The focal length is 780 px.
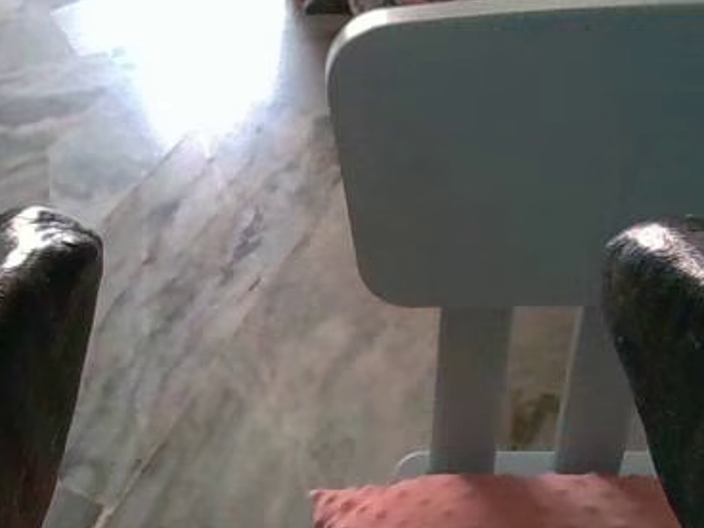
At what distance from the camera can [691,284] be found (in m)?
0.082

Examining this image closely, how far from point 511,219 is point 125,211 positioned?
0.864m

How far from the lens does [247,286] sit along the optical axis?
3.548ft

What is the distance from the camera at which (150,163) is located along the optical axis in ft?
4.120

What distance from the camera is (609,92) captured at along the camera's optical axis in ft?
1.304

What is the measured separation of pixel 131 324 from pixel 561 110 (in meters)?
0.769

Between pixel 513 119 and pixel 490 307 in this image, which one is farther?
pixel 490 307

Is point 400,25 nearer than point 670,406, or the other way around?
point 670,406

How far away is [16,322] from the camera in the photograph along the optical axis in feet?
0.237

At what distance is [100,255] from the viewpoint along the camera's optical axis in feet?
0.325

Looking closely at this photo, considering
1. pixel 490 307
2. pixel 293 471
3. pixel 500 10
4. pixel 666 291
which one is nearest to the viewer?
pixel 666 291

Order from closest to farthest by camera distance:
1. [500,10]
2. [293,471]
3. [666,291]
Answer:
[666,291]
[500,10]
[293,471]

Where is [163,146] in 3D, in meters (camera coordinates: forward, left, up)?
(1.286, 0.316, 0.198)

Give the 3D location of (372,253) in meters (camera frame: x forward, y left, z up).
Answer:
(0.450, -0.011, 0.006)

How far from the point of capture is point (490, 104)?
399 mm

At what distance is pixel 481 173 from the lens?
421 millimetres

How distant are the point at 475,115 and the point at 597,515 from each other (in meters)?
0.255

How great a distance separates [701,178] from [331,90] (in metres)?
0.203

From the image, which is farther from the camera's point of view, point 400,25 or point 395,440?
point 395,440

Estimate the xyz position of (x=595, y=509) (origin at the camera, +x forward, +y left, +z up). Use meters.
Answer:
(0.488, -0.146, -0.147)

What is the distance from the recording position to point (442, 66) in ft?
1.274

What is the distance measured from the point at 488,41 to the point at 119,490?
70.8cm

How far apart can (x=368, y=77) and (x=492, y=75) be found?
0.062 meters
